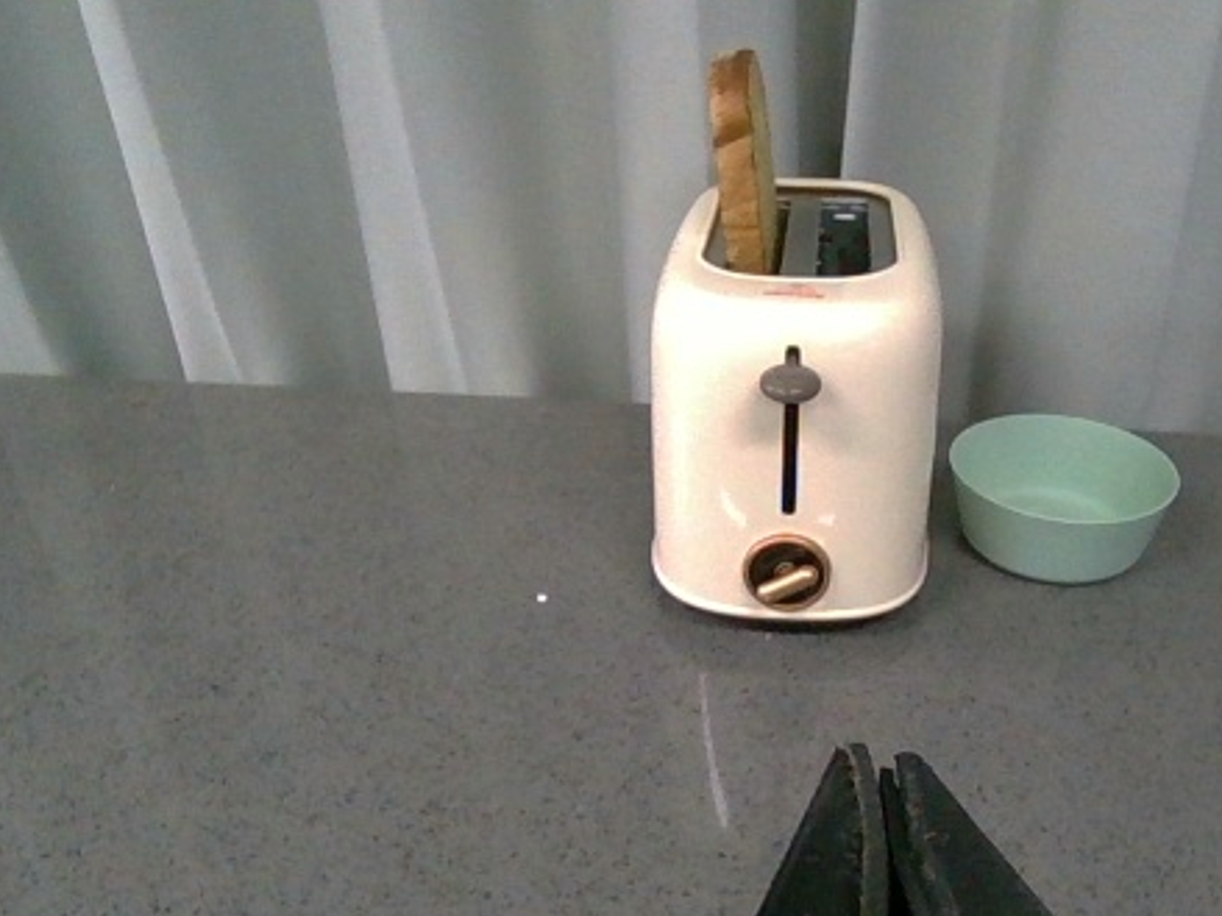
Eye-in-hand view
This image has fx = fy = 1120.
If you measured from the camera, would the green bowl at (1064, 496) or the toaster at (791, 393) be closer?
The closer one is the toaster.
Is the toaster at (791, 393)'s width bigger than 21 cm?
no
